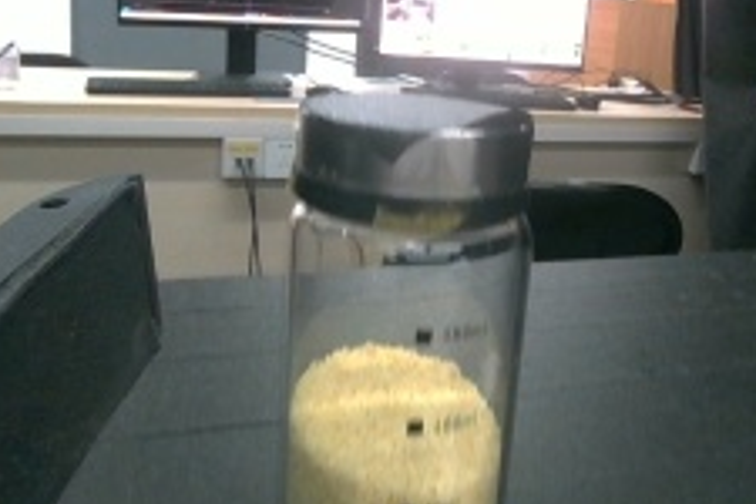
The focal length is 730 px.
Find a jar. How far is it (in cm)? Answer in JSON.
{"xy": [411, 243], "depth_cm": 14.9}
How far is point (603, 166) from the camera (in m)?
1.79
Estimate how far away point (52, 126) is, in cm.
136.1
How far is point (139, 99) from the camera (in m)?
1.47
